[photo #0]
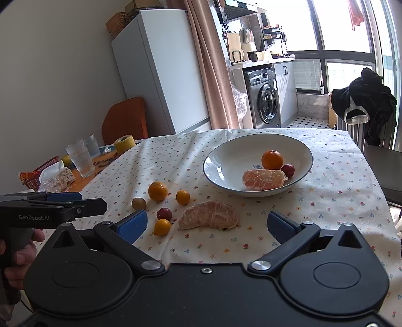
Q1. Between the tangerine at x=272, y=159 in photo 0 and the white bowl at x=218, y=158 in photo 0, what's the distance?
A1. roughly 11.4 centimetres

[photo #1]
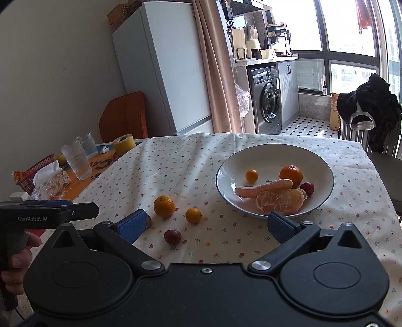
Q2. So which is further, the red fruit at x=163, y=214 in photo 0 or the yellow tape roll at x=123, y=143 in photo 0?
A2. the yellow tape roll

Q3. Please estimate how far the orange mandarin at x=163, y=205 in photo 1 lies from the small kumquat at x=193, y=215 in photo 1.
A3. roughly 5.5 centimetres

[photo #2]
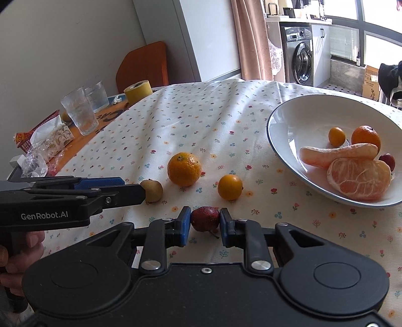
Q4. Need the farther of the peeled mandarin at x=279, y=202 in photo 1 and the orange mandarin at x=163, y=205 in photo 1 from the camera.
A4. the orange mandarin

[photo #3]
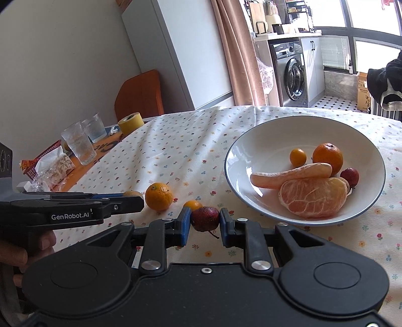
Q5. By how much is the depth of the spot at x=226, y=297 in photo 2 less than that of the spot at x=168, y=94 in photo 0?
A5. 103.3 centimetres

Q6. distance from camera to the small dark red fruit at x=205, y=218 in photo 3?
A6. roughly 12.3 centimetres

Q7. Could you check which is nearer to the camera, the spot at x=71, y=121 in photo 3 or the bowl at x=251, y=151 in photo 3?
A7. the bowl at x=251, y=151 in photo 3

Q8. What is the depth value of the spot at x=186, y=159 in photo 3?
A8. roughly 33.6 centimetres

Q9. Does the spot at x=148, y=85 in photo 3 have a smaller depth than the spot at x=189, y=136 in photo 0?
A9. no

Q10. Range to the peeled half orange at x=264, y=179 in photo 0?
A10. roughly 28.7 centimetres

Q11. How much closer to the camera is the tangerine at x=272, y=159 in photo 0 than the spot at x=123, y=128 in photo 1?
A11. 85.5 centimetres

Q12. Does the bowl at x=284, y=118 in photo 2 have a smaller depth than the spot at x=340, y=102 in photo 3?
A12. yes

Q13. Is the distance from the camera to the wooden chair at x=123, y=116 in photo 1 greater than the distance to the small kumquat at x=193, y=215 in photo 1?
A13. yes

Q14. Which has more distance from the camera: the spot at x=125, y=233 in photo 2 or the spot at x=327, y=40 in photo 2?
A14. the spot at x=327, y=40 in photo 2

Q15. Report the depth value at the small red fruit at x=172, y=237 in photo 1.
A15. roughly 25.4 centimetres

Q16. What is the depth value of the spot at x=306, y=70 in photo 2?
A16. roughly 152.0 centimetres

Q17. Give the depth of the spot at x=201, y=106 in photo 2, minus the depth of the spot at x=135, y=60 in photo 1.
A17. -65.4 centimetres

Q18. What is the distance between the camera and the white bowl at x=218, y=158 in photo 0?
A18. roughly 39.1 centimetres

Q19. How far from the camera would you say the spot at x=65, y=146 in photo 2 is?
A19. roughly 41.6 centimetres

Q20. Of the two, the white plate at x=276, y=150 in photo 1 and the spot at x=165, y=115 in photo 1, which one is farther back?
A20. the spot at x=165, y=115 in photo 1

